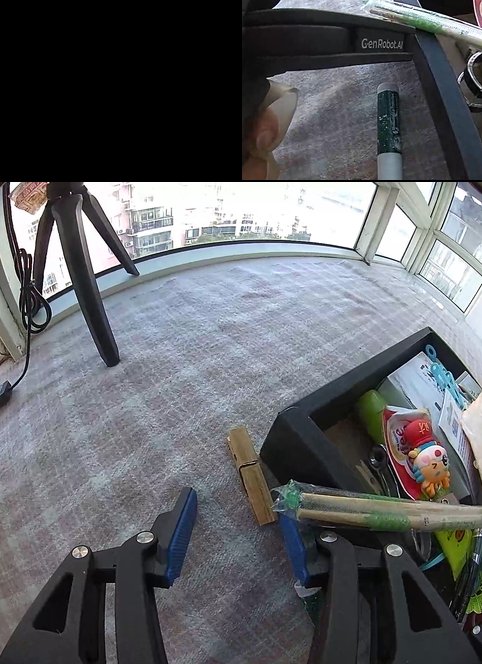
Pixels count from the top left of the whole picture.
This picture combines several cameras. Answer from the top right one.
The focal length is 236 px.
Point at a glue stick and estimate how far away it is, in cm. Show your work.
Location: (389, 133)
Edge pixels: (377, 134), (400, 134)
Apparent size = 400 - 377 = 23 px
Real size ≈ 1.5 cm
Distance from the camera = focal length × real size / apparent size = 236 × 1.5 / 23 = 15.4 cm
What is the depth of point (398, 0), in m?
0.156
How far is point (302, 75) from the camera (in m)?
0.198
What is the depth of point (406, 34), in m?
0.112
